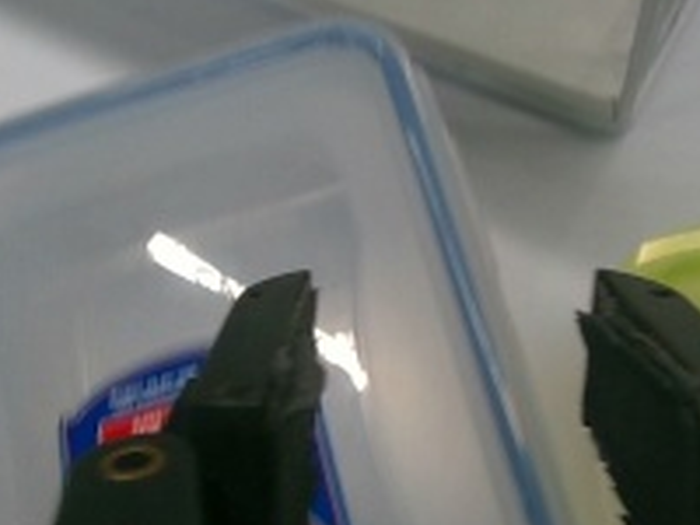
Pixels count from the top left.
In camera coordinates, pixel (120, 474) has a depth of 7 cm.
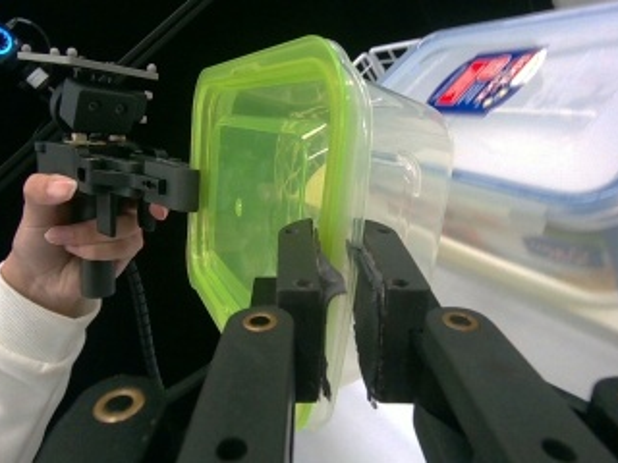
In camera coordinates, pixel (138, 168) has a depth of 24 cm.
